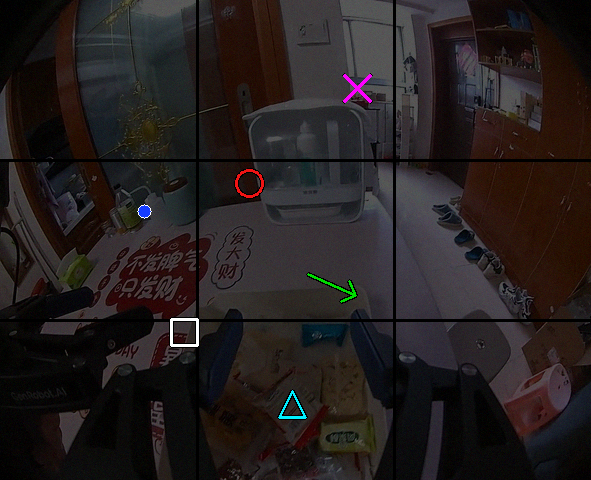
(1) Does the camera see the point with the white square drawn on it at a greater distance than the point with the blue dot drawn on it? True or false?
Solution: false
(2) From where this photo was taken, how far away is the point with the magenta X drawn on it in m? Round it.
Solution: 2.31 m
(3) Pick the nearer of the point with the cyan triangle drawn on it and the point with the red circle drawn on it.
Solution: the point with the cyan triangle drawn on it
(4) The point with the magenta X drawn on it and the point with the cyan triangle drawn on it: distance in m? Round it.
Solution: 3.25 m
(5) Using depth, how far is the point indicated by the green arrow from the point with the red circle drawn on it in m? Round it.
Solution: 0.53 m
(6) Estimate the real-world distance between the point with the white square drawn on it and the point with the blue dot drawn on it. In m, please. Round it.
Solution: 0.60 m
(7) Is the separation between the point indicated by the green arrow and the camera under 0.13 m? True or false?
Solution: false
